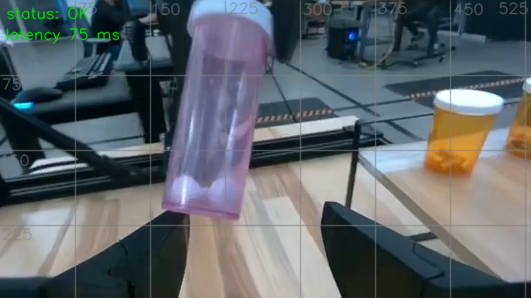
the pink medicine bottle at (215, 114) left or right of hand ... Left.
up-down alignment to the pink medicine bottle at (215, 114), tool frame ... Up 1.5 inches.
